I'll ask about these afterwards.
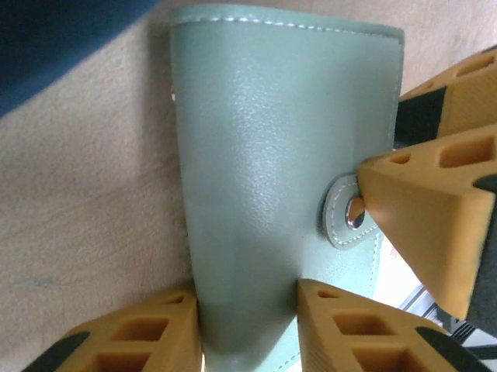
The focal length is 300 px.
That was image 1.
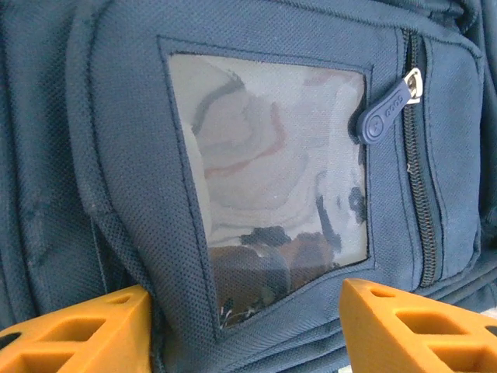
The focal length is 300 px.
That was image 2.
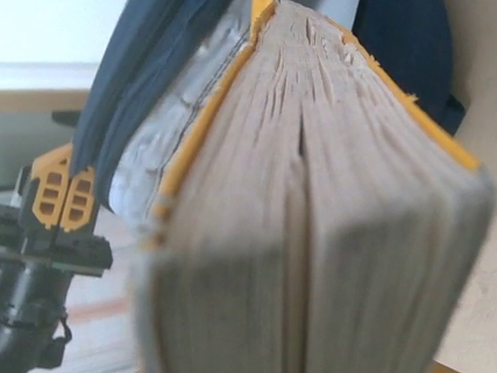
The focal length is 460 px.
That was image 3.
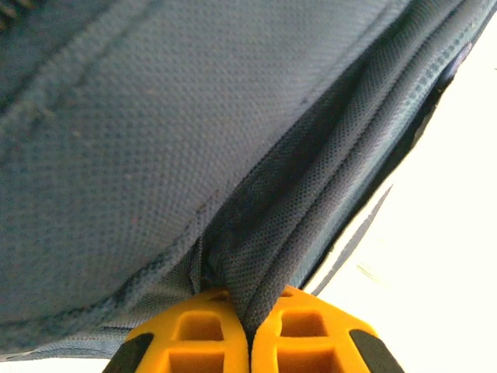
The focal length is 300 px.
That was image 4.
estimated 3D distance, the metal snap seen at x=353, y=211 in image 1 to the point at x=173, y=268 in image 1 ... 5.5 cm
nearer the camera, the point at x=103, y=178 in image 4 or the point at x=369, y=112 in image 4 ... the point at x=103, y=178 in image 4
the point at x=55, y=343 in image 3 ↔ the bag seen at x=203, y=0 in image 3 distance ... 33.7 cm
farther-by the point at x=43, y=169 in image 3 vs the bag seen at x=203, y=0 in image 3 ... 13.3 cm
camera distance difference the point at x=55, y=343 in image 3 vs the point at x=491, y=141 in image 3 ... 17.3 cm
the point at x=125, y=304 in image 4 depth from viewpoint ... 6.2 cm
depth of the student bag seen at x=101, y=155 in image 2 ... 7.4 cm
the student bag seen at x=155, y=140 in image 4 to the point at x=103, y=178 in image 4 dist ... 1.0 cm
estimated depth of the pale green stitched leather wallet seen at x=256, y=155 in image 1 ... 6.6 cm
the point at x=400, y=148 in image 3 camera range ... 6.0 cm
